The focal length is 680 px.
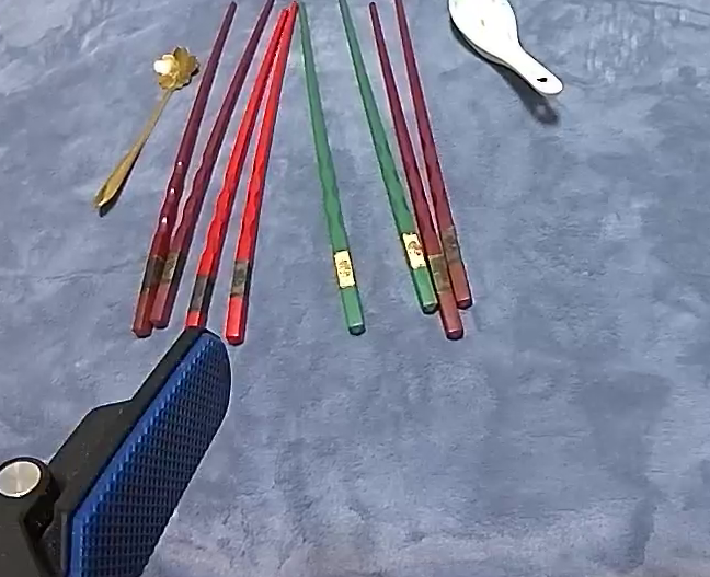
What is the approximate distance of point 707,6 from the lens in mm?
374

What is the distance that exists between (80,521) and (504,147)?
11.70 inches

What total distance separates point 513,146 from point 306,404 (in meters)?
0.167

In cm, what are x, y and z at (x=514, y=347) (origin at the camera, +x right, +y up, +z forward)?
(6.5, -2.5, 27.7)

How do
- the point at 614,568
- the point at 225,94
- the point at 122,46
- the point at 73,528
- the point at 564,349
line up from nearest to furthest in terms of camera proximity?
the point at 73,528 → the point at 614,568 → the point at 564,349 → the point at 225,94 → the point at 122,46

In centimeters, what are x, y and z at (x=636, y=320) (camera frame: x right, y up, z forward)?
(11.8, -1.6, 27.3)

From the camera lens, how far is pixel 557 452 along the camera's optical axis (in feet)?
0.823

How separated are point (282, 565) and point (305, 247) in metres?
0.145

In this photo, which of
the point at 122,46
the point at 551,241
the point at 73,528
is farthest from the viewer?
the point at 122,46

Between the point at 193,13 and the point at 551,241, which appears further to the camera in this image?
the point at 193,13

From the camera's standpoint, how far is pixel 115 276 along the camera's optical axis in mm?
327

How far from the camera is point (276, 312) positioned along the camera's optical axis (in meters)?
0.304

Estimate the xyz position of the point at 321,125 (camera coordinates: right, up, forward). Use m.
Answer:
(-0.019, 0.085, 0.354)

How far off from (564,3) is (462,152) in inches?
5.73

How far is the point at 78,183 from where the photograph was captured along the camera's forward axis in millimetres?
363

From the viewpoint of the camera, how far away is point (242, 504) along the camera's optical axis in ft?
0.853

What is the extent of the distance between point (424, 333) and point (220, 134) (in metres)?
0.162

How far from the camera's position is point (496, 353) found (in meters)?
0.277

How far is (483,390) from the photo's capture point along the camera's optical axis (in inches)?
10.60

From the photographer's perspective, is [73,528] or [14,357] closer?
[73,528]

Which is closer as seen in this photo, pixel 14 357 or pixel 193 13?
pixel 14 357

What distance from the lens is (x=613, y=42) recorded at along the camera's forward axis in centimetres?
36.5

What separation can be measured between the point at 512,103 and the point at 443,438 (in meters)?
0.188
